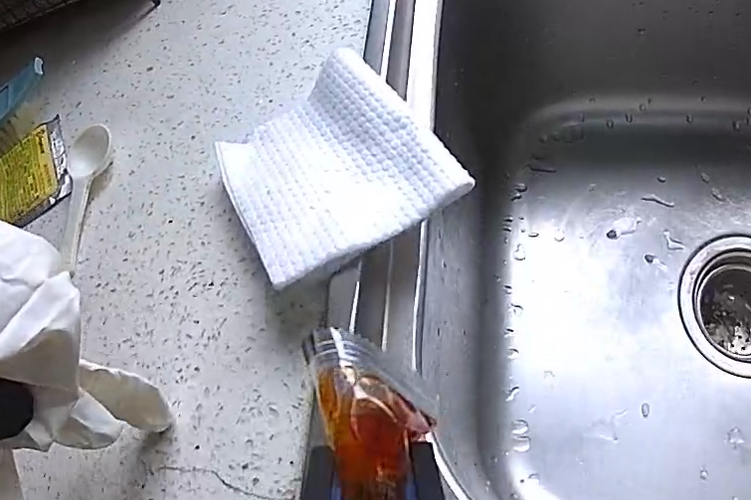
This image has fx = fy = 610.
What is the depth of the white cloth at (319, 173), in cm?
23.4
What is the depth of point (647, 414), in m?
0.364
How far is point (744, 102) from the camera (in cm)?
38.7
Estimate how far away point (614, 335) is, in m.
0.386
